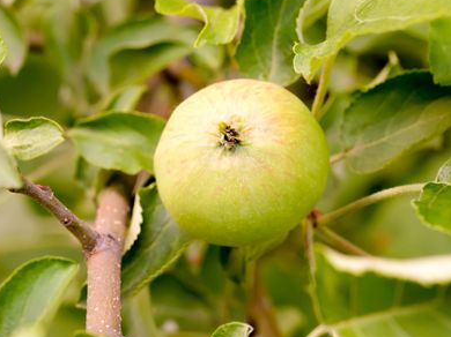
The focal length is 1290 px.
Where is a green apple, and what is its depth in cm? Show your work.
Pixel: (242, 163)
Edge pixels: (163, 202), (318, 126)
Size in the image = √((318 - 163)² + (202 - 126)²) = 173 px
Actual size ≈ 6.3 cm
Distance from the camera = focal length × actual size / size in the image = 1290 × 6.3 / 173 = 47.0 cm
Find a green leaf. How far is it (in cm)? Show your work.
Pixel: (152, 245)
Edge pixels: (135, 292), (156, 188)
Size in the image = √((156 - 135)² + (292 - 188)²) = 106 px
Actual size ≈ 4.2 cm
Distance from the camera = focal length × actual size / size in the image = 1290 × 4.2 / 106 = 51.1 cm
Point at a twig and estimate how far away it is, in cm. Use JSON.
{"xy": [106, 268], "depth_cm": 47.2}
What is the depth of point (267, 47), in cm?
53.0
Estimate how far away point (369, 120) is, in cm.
53.5
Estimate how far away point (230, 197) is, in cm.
46.0
